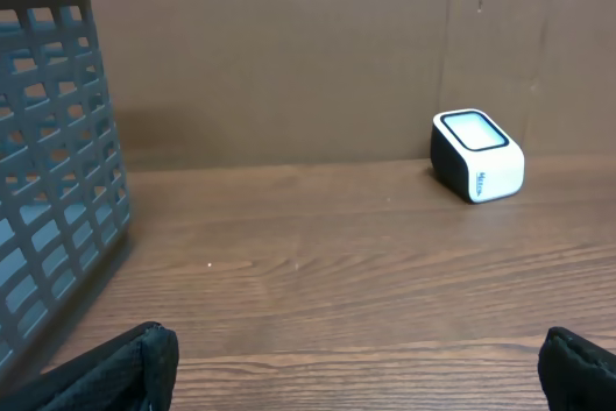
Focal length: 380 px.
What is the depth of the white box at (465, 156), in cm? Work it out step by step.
Real span ≈ 12.4 cm
Edge pixels: (430, 156), (523, 156)
Span in pixels = 523 - 430 = 93 px
Depth = focal length · real span / span in pixels = 380 · 12.4 / 93 = 50.7 cm
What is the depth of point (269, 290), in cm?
35.9
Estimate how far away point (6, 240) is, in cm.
23.9
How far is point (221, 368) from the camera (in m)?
0.286
